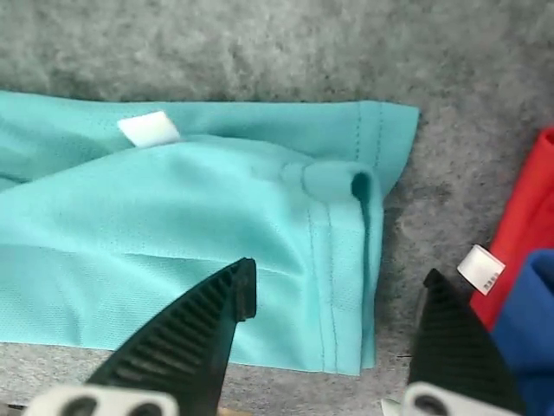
the white label measured length: 0.7 inches
the white label camera range: 5.1 inches
required jaw opening for the white label: 0.4 inches
